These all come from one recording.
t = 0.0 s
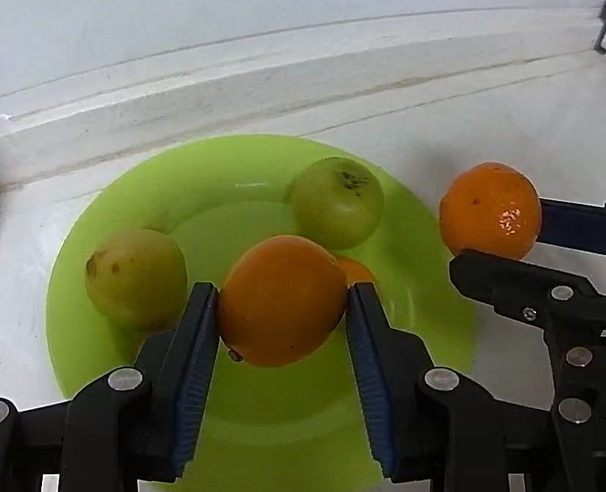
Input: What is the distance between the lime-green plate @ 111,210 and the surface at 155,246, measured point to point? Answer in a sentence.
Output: Going straight from the lime-green plate @ 111,210 to the surface at 155,246 covers 64 millimetres.
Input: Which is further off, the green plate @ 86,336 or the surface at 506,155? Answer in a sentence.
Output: Between the green plate @ 86,336 and the surface at 506,155, the greater distance from the camera belongs to the surface at 506,155.
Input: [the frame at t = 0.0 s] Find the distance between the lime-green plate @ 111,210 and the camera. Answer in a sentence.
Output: Relative to the camera, the lime-green plate @ 111,210 sits at a depth of 241 millimetres.
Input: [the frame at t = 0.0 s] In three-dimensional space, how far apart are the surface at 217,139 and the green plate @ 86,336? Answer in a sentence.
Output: A string stretched from the surface at 217,139 to the green plate @ 86,336 would measure 147 millimetres.
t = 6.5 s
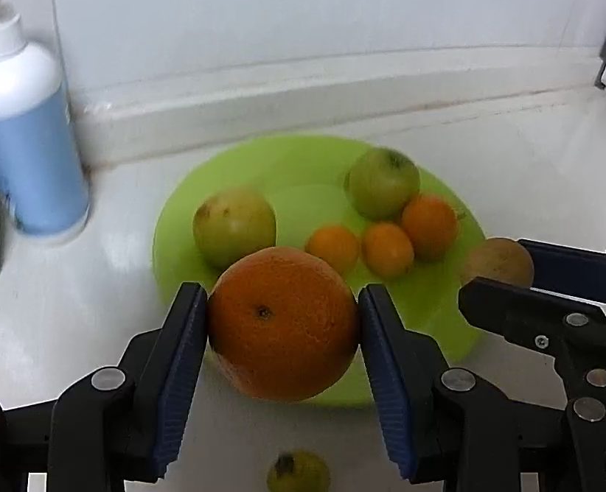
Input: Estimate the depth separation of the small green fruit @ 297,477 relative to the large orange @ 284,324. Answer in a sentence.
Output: Along the optical axis, the small green fruit @ 297,477 is offset behind the large orange @ 284,324 by 76 millimetres.
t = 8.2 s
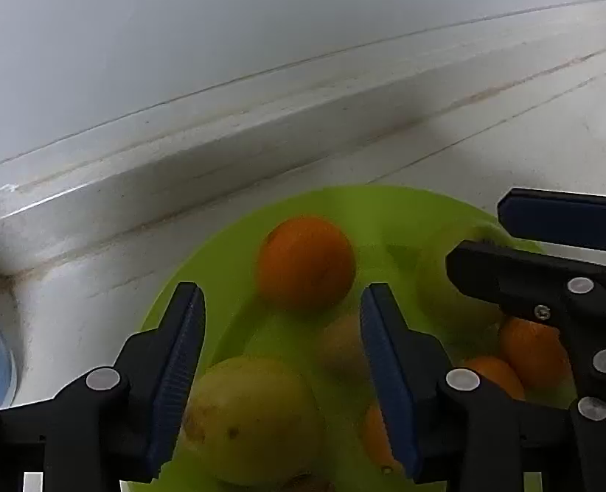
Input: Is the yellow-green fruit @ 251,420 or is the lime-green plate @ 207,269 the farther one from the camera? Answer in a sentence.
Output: Looking at the yellow-green fruit @ 251,420 and the lime-green plate @ 207,269, the one further back is the lime-green plate.
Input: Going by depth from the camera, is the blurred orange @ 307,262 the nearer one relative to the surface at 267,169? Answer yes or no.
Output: Yes
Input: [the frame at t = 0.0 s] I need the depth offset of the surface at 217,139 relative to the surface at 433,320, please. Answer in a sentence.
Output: The surface at 217,139 sits deeper in the scene than the surface at 433,320, by 51 millimetres.
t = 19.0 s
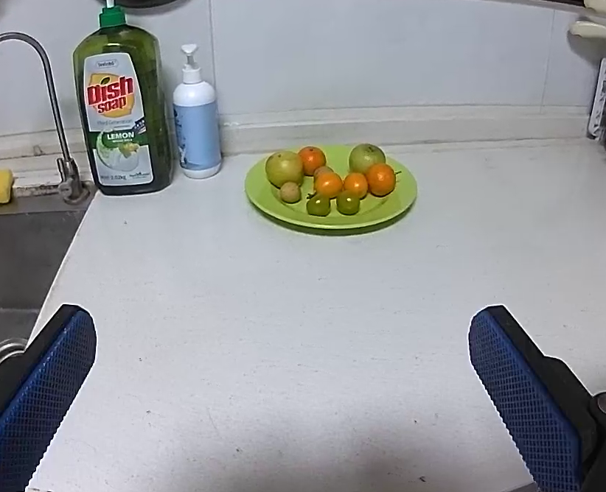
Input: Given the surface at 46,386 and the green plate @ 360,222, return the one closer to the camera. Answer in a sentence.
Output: Of the surface at 46,386 and the green plate @ 360,222, the one in front from the camera's view is the surface at 46,386.
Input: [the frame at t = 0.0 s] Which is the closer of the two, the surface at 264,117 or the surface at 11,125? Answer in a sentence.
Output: Checking the surface at 264,117 against the surface at 11,125, the one with less depth is the surface at 11,125.
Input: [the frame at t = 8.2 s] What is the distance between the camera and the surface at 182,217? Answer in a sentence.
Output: From where the picture was taken, the surface at 182,217 is about 240 millimetres away.
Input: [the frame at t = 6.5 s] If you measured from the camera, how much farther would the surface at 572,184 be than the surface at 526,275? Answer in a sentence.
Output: The additional distance from the camera to the surface at 572,184, beyond the surface at 526,275, is 239 millimetres.
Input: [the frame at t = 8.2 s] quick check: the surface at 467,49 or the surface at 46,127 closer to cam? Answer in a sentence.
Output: From the camera's viewpoint, the closer of the surface at 467,49 and the surface at 46,127 is the surface at 46,127.
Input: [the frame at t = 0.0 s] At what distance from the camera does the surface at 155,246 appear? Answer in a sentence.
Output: The depth of the surface at 155,246 is 197 millimetres.
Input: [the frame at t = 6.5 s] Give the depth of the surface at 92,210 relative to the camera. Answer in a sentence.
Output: The camera's distance to the surface at 92,210 comes out to 306 millimetres.
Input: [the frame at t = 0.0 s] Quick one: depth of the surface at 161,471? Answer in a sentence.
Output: Measured from the camera, the surface at 161,471 is 67 millimetres away.
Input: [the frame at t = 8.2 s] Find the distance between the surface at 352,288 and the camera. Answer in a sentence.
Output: From where the picture was taken, the surface at 352,288 is about 216 millimetres away.
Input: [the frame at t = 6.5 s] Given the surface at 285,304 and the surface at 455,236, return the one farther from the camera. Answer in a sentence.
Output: Ranking the surface at 285,304 and the surface at 455,236 by depth, the farther comes out as the surface at 455,236.
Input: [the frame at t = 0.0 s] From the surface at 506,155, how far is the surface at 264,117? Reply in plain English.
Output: Straight-line distance, the surface at 506,155 to the surface at 264,117: 196 millimetres.
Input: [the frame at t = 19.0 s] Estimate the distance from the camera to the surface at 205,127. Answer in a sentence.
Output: The estimated depth of the surface at 205,127 from the camera is 581 millimetres.
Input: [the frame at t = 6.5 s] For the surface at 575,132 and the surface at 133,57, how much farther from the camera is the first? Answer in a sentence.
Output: The surface at 575,132 sits deeper in the scene than the surface at 133,57, by 169 millimetres.
